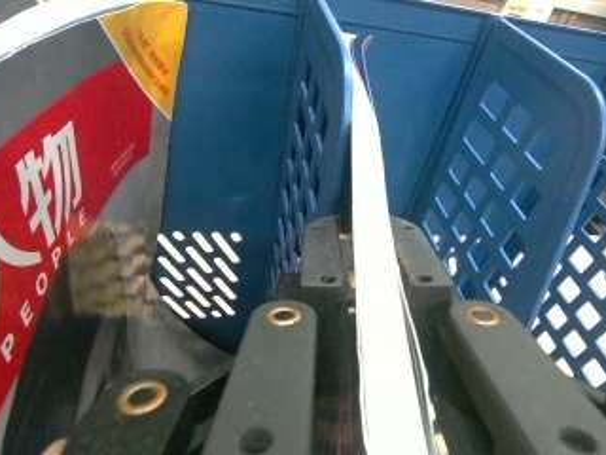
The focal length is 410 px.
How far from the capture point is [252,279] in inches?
10.76

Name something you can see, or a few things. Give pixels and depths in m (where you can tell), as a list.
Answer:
- dark red-covered magazine [374, 190]
- blue file rack [519, 143]: 0.157 m

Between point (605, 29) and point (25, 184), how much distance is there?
185.6 centimetres

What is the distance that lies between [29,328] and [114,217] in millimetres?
66

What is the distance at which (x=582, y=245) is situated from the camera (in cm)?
22.0

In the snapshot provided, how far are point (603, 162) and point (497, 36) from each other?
0.318ft

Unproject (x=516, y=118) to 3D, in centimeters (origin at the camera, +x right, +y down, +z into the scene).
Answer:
(8.9, -4.5, 16.7)

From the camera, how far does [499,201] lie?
169mm

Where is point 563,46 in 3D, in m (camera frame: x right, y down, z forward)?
(0.125, -0.087, 0.191)

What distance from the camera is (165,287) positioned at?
26.5cm

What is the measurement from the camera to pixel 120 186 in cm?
16.4

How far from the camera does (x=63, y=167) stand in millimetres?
115

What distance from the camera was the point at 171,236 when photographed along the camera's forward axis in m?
0.23

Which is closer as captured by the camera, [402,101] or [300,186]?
[300,186]

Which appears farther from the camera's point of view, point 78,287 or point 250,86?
point 250,86

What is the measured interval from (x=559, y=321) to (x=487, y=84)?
0.508 feet

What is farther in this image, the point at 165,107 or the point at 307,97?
the point at 165,107

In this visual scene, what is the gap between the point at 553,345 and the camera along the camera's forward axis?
243mm
